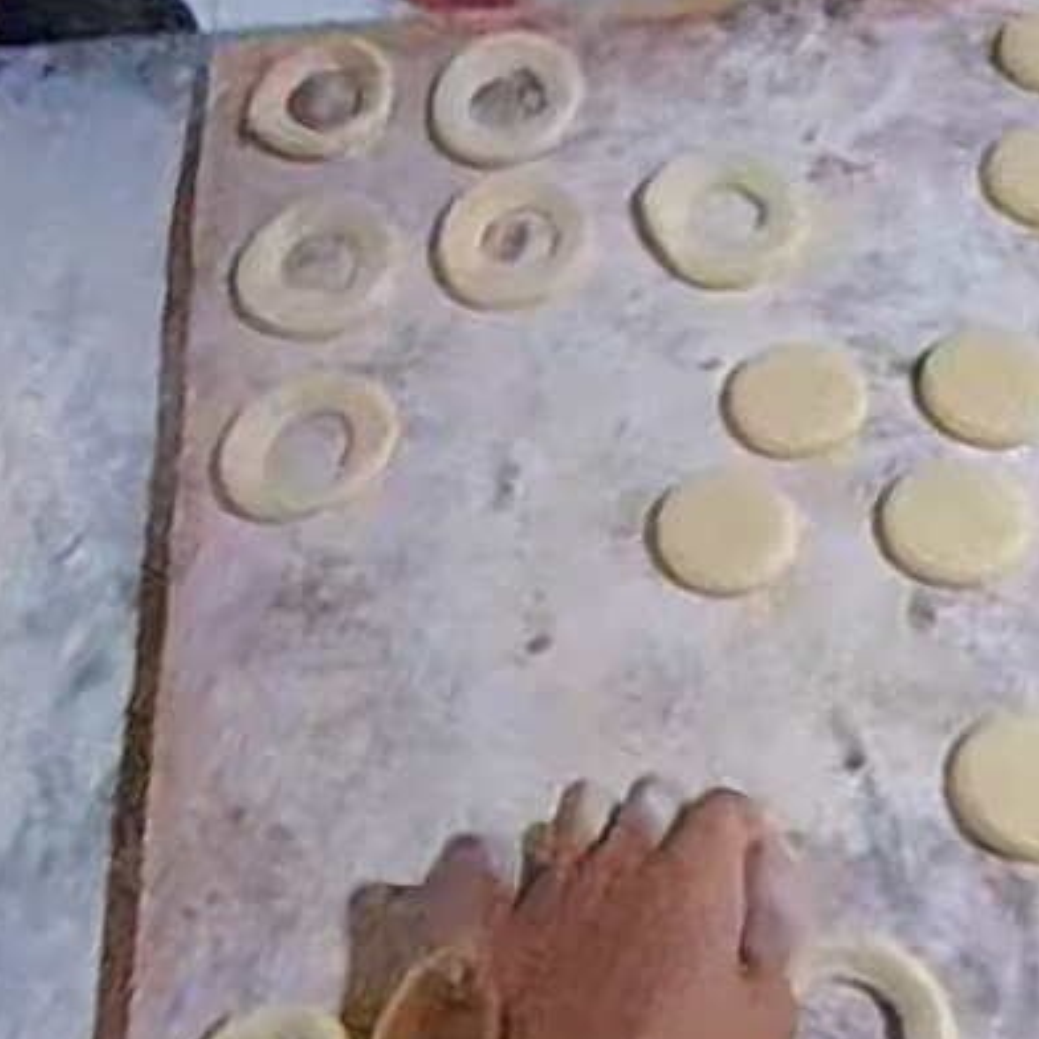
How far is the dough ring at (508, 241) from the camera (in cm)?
67.8
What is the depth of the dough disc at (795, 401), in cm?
62.6
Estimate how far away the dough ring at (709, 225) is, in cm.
67.7
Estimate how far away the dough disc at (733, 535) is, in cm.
59.3
